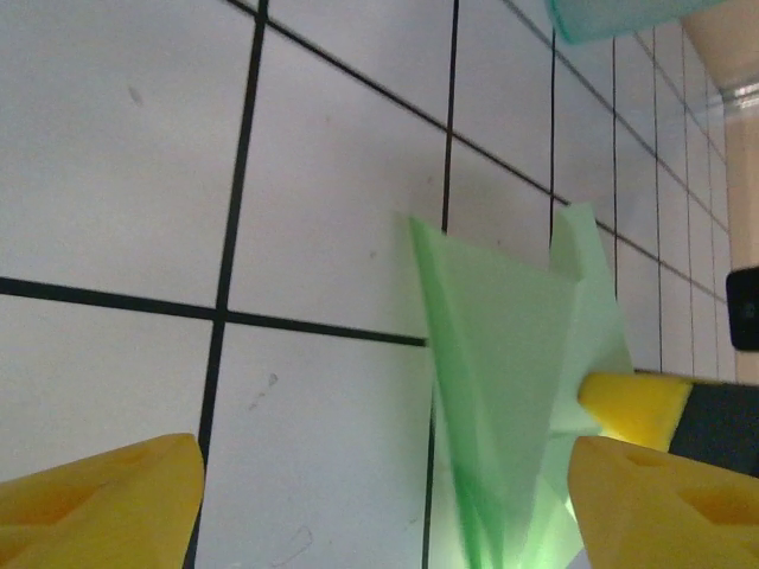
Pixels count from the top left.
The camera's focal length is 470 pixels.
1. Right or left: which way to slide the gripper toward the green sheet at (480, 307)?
right
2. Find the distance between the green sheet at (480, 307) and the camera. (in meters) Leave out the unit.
0.188
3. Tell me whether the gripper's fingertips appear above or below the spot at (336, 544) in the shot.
above
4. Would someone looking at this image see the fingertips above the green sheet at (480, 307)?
no
